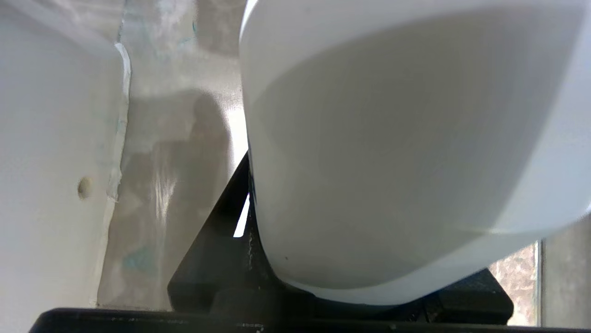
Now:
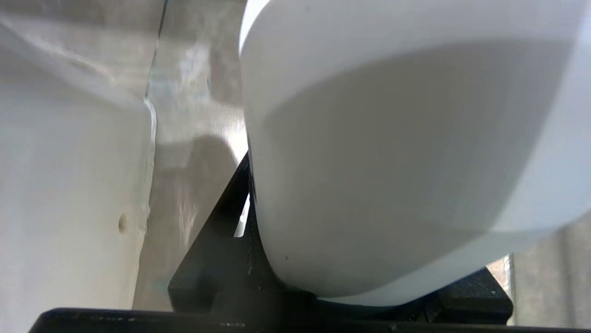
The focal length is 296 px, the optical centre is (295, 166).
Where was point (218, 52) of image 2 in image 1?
out of view
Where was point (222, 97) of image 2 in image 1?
[210, 46]
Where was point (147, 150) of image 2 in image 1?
[119, 103]
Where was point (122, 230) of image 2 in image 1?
[83, 195]
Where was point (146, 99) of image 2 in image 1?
[117, 42]
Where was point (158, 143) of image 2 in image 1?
[132, 96]
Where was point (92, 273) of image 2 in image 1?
[40, 247]
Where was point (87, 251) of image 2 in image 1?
[32, 220]
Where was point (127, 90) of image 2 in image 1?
[95, 31]
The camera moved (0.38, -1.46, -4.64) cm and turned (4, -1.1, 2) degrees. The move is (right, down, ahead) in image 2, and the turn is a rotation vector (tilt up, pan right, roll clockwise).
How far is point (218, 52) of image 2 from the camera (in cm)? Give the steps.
In image 1: out of view, so can't triangulate
Estimated depth: about 35.3 cm
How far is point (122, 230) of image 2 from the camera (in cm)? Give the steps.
In image 1: (83, 195)
Lens distortion: small
Without the rotation = (83, 195) rotated by (-4, 1.1, -2) degrees = (91, 223)
Disparity in x = 91 - 122 = -31 px
Pixels from centre = 91 - 295 = -204 px
Depth = (focal length * move right - pixels from centre * move ahead) / disparity = (296 * 0.38 - (-204) * (-4.64)) / (-31) = (112.48 - 946.56) / (-31) = -834.08 / (-31) = 26.9 cm
